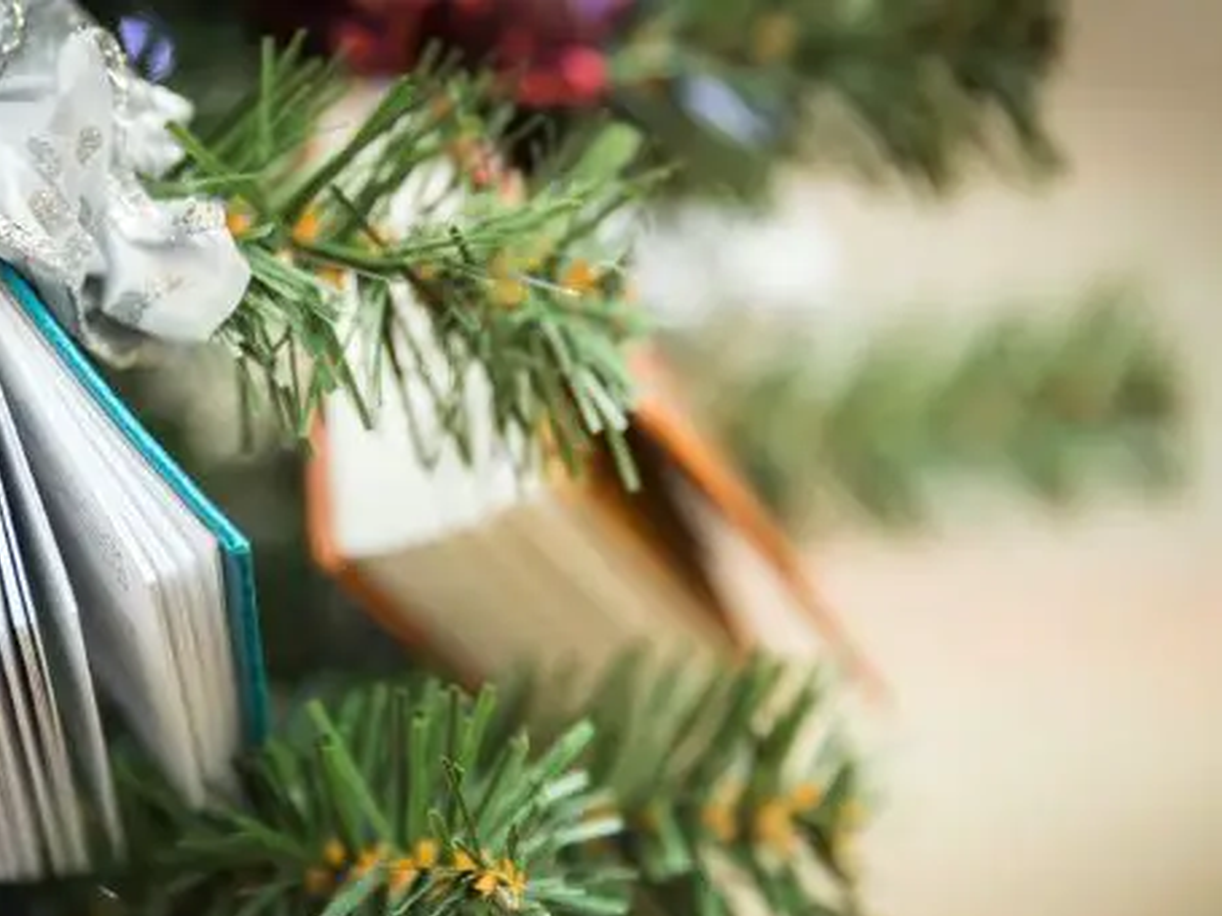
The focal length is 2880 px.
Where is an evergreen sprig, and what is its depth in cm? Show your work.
Pixel: (954, 415)
Opposite edges: (718, 431), (1180, 393)
Size in the image = √((1180 - 718)² + (431 - 393)²) = 464 px
Real size ≈ 6.5 cm
Distance from the camera = focal length × real size / size in the image = 2880 × 6.5 / 464 = 40.3 cm
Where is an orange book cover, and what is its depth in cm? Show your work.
Pixel: (635, 517)
Opposite edges: (307, 517), (780, 527)
Size in the image = √((780 - 307)² + (527 - 517)²) = 473 px
Real size ≈ 5.0 cm
Distance from the camera = focal length × real size / size in the image = 2880 × 5.0 / 473 = 30.4 cm
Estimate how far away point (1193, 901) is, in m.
0.40
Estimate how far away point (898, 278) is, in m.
0.45
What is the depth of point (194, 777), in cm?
26.2
